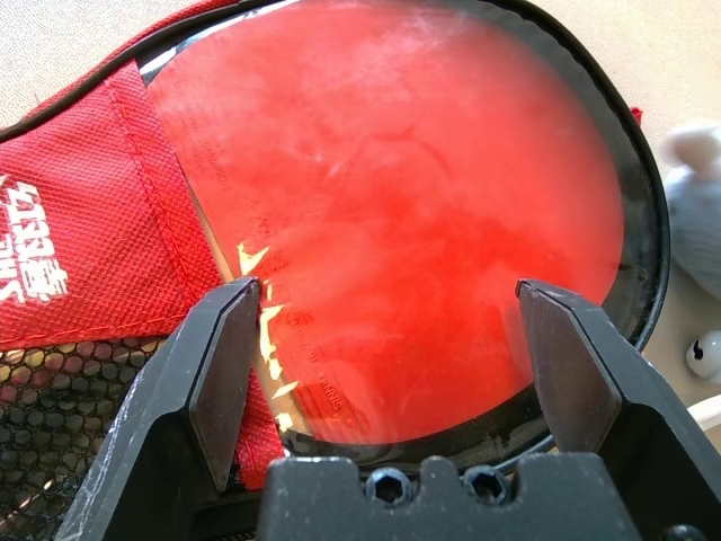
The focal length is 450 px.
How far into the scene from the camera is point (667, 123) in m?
0.177

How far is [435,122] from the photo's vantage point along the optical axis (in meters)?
0.151

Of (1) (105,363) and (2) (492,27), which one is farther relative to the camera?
(2) (492,27)

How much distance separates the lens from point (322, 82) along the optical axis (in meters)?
0.148

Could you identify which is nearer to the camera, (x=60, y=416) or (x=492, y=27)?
(x=60, y=416)

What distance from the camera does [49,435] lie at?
3.94 inches

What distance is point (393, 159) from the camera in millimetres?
144

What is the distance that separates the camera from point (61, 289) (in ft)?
0.342

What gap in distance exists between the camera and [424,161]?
145 mm

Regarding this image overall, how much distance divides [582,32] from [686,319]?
0.123 m

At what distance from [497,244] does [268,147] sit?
7.8 centimetres

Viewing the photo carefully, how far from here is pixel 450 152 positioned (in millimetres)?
148

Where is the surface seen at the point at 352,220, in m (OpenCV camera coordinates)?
(-0.001, -0.015, 0.134)

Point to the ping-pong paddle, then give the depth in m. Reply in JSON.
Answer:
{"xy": [394, 213], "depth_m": 0.138}

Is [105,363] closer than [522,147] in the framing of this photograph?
Yes

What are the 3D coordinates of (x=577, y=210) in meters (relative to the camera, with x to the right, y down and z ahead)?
(0.076, -0.021, 0.151)

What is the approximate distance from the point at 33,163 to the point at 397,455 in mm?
123

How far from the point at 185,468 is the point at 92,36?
0.466 feet
